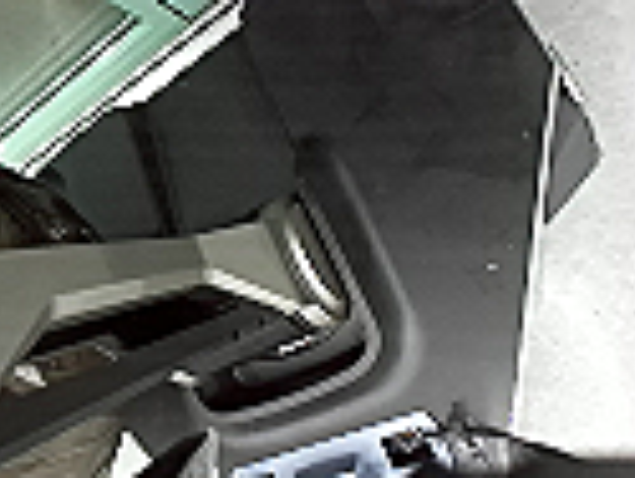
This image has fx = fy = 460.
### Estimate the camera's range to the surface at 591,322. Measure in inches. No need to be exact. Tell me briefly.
Approximately 24 inches.

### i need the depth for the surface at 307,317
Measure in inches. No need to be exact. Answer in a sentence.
I'd estimate 14 inches.

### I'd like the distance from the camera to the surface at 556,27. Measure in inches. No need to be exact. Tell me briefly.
25 inches, roughly.

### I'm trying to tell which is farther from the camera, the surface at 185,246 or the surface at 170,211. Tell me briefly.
Looks like the surface at 170,211.

